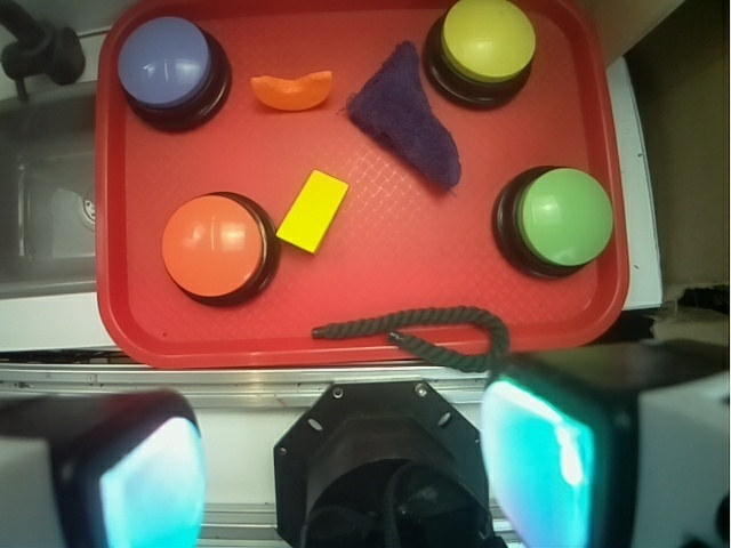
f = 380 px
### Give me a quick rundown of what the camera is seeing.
A red tray sits across a counter next to a grey sink, holding domed push buttons with black bases and a few loose items, including a yellow block, a purple cloth and an orange curved piece. A dark rope hangs over the tray's near edge. Gripper fingers with glowing cyan-white pads show at the bottom of the frame.

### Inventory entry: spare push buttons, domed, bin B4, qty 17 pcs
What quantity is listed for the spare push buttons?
17 pcs

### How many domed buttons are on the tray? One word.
Four

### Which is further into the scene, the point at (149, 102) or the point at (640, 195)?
The point at (640, 195) lies farther out.

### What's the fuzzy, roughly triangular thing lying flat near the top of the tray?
It's a piece of purple cloth.

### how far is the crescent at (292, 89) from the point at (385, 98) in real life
Close to 70 millimeters.

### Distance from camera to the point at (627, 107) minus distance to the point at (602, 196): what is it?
Looks like 43 millimeters.

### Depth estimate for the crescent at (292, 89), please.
Depth: 279 millimeters.

